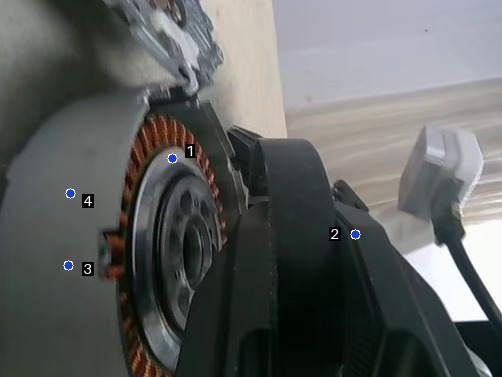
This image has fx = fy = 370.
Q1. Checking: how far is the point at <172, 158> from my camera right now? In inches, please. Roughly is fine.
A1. 4

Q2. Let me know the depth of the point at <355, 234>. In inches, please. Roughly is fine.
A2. 3

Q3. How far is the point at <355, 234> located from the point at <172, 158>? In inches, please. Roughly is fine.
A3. 2

